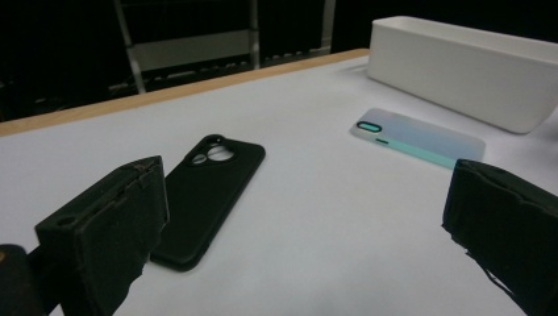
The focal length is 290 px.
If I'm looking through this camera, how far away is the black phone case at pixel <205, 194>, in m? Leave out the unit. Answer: 0.260
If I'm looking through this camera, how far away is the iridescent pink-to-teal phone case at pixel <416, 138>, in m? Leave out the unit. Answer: 0.358
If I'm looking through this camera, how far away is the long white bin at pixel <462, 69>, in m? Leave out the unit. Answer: 0.388
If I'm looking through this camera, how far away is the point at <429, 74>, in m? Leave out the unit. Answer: 0.427
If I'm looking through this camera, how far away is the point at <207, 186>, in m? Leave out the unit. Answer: 0.269
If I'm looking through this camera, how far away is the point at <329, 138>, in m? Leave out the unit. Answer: 0.358
